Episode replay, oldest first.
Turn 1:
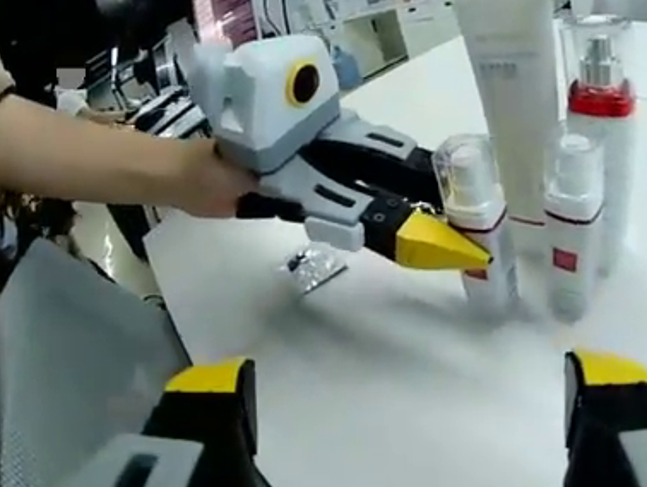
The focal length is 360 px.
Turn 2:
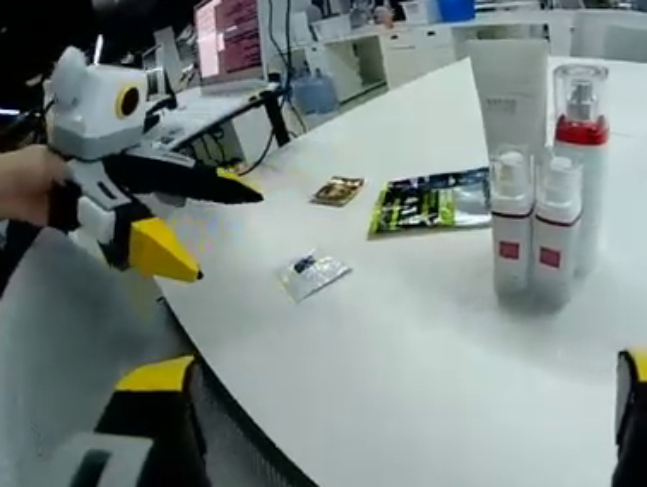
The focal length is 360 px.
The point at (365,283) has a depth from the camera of 331 mm.
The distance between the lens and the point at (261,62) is 625 mm.
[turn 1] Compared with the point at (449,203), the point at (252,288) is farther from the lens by 187 mm.
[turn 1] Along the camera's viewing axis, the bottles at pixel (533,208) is 206 mm out.
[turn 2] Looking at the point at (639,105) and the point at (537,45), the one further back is the point at (639,105).
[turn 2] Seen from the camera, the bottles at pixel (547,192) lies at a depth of 186 mm.
